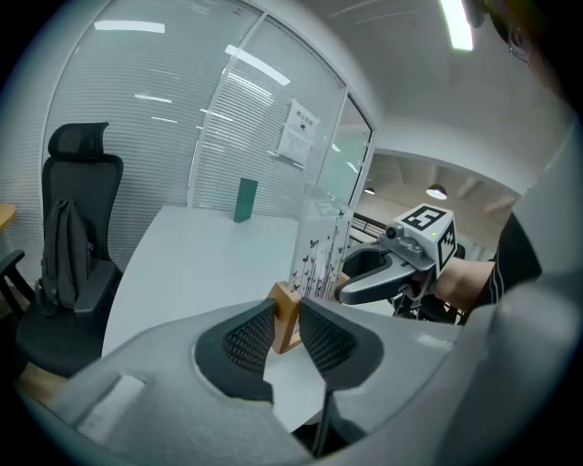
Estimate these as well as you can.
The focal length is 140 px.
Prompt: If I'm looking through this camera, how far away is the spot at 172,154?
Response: 58.8cm

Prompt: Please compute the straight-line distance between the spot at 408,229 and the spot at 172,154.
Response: 104.1cm

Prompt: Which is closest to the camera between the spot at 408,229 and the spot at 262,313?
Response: the spot at 262,313

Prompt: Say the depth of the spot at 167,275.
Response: 26.5cm

